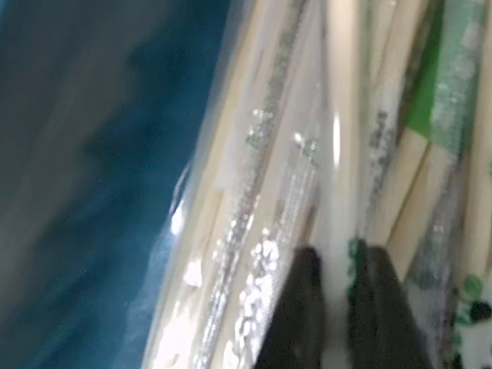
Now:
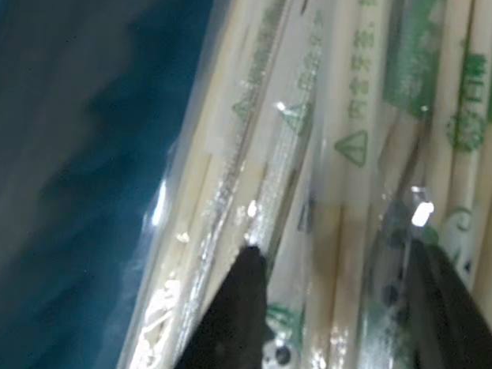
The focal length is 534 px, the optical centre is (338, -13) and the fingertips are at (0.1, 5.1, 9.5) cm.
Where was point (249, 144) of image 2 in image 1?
[264, 179]
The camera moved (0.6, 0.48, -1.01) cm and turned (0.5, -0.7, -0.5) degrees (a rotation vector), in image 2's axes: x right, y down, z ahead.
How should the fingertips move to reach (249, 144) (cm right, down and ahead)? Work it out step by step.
Same point in image 1: (264, 179)
Lens distortion: small
Without the rotation = (264, 179) rotated by (-0.5, 0.7, 0.5) degrees = (269, 183)
Shift in y = 183 − 144 = 39 px
Pixels from centre = 183 − (-13) = 196 px
Depth = (focal length × move down − pixels from centre × move ahead) ÷ shift = (534 × 0.48 − 196 × (-1.01)) ÷ 39 = (256.32 − (-197.96)) ÷ 39 = 454.28 ÷ 39 = 11.6 cm
Right of the camera ≈ -1.9 cm
Down from the camera ≈ 3.2 cm
From the fingertips = (right, down, depth) − fingertips = (-1.9, 3.2, 11.6) − (0.1, 5.1, 9.5) = (-2.0, -1.9, 2.1) cm
Between the fingers? no
